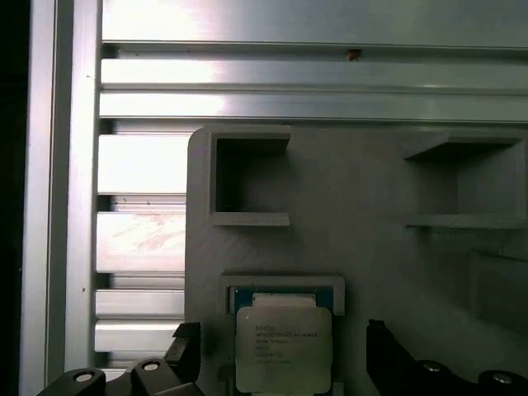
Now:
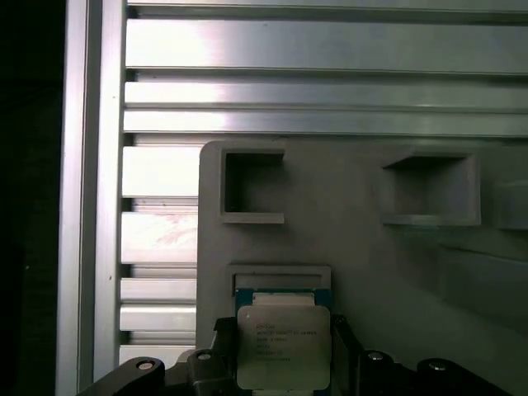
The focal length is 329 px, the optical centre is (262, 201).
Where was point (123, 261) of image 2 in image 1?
[99, 269]
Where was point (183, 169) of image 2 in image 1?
[169, 161]
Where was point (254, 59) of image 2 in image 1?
[253, 32]
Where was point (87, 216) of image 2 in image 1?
[57, 216]
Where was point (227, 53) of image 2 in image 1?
[220, 25]
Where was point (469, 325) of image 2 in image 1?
[507, 345]
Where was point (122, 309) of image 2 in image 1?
[98, 326]
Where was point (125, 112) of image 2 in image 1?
[102, 94]
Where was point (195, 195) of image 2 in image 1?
[184, 191]
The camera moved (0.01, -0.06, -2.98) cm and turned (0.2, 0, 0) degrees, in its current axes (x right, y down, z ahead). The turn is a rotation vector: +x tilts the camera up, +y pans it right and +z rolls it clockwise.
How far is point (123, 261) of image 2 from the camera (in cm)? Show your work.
Match in image 1: (99, 269)
Lens distortion: small
Corrected for the turn = (99, 269) rotated by (-0.2, 0, 0) degrees = (99, 270)
Disparity in x = 99 − 123 = -24 px
Pixels from centre = 99 − 262 = -163 px
Depth = (focal length × move right − pixels from centre × move ahead) / disparity = (329 × 0.01 − (-163) × (-2.98)) / (-24) = (3.29 − 485.74) / (-24) = -482.45 / (-24) = 20.1 cm
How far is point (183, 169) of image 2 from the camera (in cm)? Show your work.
Match in image 1: (169, 161)
Lens distortion: small
Corrected for the turn = (169, 161) rotated by (-0.2, 0, 0) degrees = (169, 162)
Disparity in x = 169 − 183 = -14 px
Pixels from centre = 169 − 262 = -93 px
Depth = (focal length × move right − pixels from centre × move ahead) / disparity = (329 × 0.01 − (-93) × (-2.98)) / (-14) = (3.29 − 277.14) / (-14) = -273.85 / (-14) = 19.6 cm
